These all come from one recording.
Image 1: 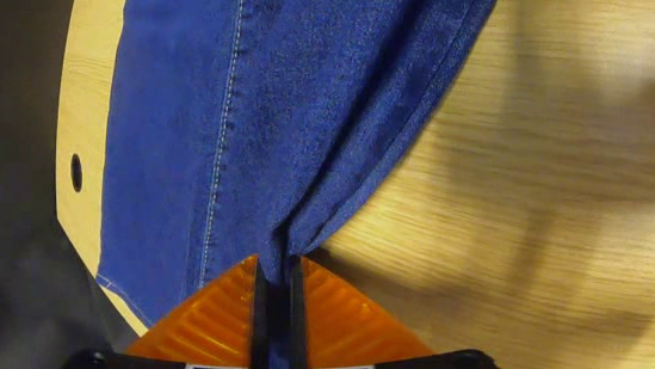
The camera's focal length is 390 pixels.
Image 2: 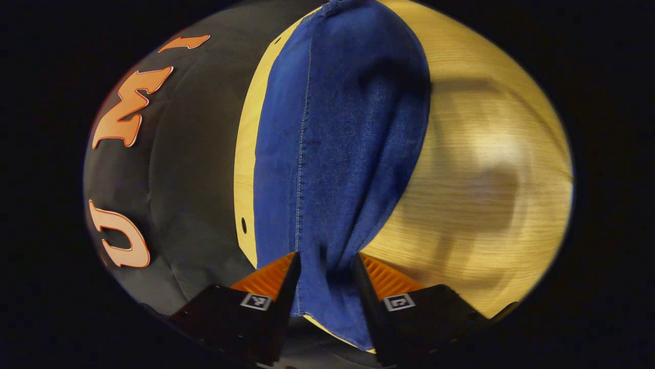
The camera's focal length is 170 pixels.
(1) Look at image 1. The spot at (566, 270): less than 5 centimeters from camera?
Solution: no
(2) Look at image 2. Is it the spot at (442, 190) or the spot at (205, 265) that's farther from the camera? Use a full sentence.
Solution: Given the spot at (442, 190) and the spot at (205, 265), the farther one from the lens is the spot at (205, 265).
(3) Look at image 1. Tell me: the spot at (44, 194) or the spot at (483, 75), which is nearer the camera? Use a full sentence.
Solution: Between the spot at (44, 194) and the spot at (483, 75), the lens is nearest to the spot at (483, 75).
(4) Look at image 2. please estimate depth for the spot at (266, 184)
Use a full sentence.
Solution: The spot at (266, 184) lies at roughly 29.4 centimeters from the camera.
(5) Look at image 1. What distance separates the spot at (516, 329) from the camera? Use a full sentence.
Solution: Along the camera's viewing axis, the spot at (516, 329) is 12.5 centimeters out.
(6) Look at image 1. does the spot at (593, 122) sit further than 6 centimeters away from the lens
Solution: yes
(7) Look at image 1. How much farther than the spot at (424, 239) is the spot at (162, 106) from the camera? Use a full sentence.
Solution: Relative to the spot at (424, 239), the spot at (162, 106) is further back by 11.1 centimeters.
